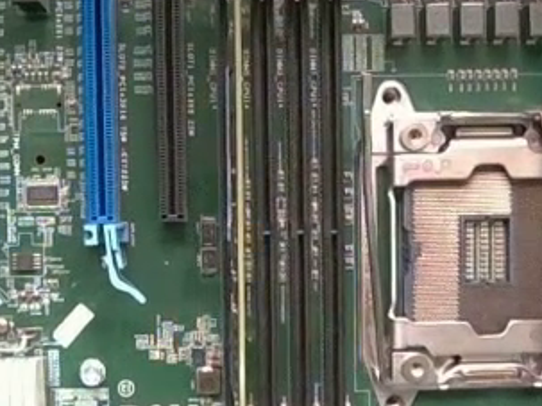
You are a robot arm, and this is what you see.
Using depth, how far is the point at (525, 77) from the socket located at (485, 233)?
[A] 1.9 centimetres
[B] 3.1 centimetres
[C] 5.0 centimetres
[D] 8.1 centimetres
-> C
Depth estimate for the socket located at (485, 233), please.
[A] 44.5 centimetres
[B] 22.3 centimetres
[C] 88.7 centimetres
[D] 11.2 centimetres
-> B
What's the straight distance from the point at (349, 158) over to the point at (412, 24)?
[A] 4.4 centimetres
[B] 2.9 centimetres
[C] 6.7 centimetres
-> A
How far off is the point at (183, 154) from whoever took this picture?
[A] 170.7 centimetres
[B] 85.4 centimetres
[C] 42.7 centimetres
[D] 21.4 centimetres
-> D
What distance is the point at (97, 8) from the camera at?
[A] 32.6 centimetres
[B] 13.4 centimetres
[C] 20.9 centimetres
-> C
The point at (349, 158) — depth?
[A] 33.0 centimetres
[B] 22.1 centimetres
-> B
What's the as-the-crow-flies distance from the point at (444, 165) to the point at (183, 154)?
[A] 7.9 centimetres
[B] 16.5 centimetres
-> A
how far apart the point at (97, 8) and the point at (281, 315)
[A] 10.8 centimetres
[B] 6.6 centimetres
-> A
